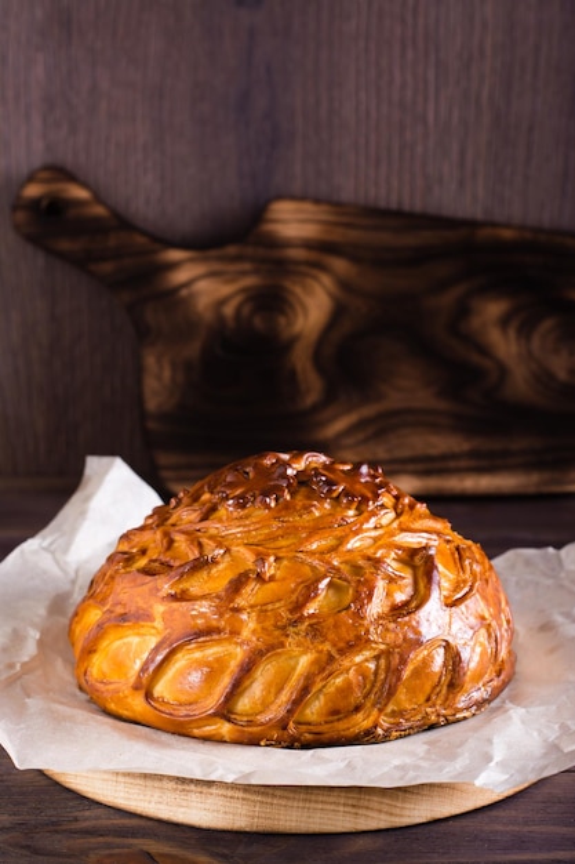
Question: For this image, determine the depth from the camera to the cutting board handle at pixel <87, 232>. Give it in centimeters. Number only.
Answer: 114.2

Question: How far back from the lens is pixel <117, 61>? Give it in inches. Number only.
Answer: 45.8

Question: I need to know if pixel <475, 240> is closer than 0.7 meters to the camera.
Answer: No

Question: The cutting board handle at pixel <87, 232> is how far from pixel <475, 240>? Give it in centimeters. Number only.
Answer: 27.2

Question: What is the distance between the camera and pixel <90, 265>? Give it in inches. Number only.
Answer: 45.1

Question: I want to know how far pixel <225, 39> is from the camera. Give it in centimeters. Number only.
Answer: 116.3

